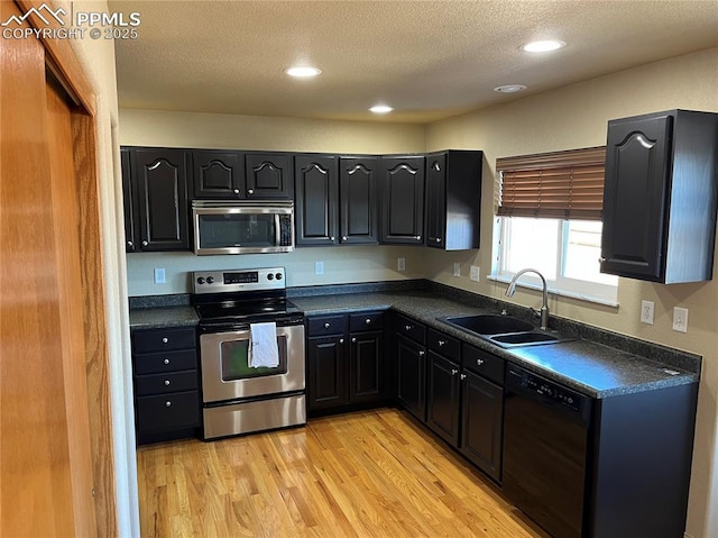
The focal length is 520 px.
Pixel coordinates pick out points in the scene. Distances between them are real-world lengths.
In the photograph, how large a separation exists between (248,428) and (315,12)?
2.94m

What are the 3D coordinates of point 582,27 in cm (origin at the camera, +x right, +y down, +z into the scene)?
(90, -97, 209)

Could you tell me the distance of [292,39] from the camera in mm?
2268

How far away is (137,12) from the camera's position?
1.94m

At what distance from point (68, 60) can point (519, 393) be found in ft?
8.14

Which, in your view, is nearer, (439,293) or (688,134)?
(688,134)

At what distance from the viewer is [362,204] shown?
14.3 feet

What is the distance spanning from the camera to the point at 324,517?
2857mm

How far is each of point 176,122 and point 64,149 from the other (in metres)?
2.85

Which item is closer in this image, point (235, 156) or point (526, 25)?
point (526, 25)

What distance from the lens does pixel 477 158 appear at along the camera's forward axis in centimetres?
397

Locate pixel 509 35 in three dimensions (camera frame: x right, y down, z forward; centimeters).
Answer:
(64, -99, 219)

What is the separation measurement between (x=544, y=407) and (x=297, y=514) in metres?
1.46

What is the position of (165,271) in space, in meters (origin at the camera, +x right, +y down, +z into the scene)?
(-1.53, 0.02, 4.09)

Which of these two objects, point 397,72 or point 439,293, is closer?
point 397,72

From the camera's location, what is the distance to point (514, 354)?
2.80 m

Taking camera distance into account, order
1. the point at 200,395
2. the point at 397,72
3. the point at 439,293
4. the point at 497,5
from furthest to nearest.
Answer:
the point at 439,293 → the point at 200,395 → the point at 397,72 → the point at 497,5

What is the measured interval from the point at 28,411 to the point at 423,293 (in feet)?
13.6

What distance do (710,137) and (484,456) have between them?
6.82 feet

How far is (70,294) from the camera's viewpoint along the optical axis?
137 cm

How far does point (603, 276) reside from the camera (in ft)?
9.84

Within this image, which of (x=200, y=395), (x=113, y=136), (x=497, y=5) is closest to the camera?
(x=497, y=5)

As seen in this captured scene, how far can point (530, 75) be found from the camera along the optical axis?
2889mm
